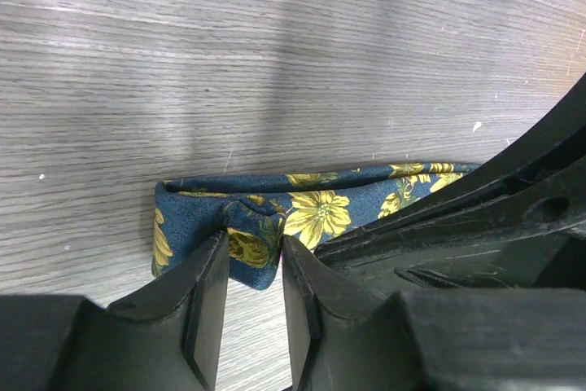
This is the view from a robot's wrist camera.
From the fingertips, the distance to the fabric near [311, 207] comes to 0.044m.
